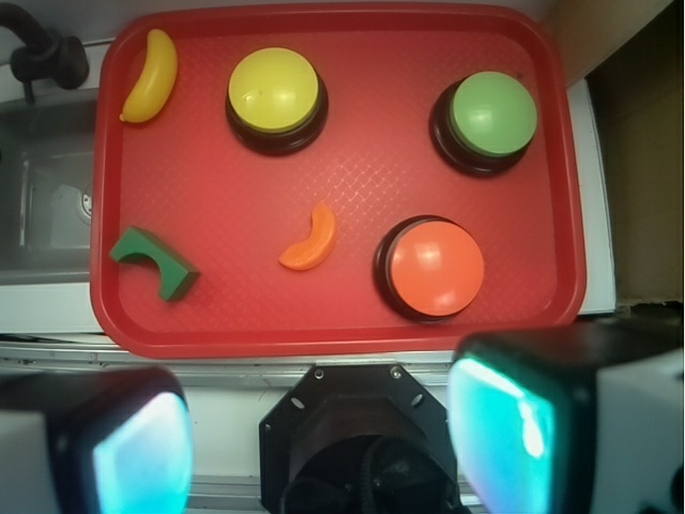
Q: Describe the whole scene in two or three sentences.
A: A red tray seen from above holds three round push buttons with dark bases, along with a toy banana, a green arch-shaped block and a small curved orange piece. A grey sink with a dark tap is to the left of the tray, and a brown, box-like surface is to the right. Parts of the gripper, with glowing blue-green surfaces, show along the bottom.
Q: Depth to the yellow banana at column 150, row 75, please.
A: About 28.5 cm.
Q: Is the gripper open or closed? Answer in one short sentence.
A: The gripper is open.
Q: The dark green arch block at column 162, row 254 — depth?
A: The camera is 26.0 cm from the dark green arch block at column 162, row 254.
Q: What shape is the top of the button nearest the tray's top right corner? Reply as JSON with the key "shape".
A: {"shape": "round"}
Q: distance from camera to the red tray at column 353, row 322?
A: Around 29.1 cm.
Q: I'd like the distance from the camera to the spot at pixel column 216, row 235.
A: Roughly 29.3 cm.
